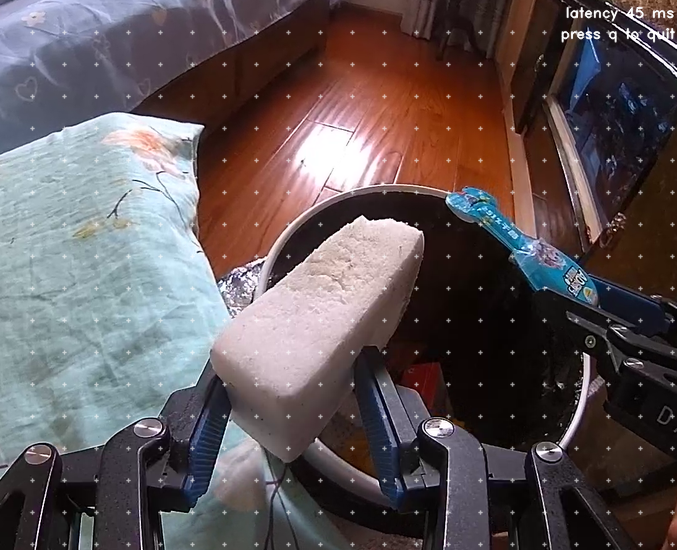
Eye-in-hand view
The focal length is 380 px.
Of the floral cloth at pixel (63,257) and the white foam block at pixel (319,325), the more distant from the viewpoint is the floral cloth.
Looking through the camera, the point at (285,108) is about 116.8 cm away.
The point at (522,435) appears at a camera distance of 20.6 cm.
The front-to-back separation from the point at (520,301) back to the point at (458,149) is 90.8 cm.
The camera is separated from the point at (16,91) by 32.8 cm.
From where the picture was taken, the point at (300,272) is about 11.0 cm away.
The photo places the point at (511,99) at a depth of 121.5 cm.
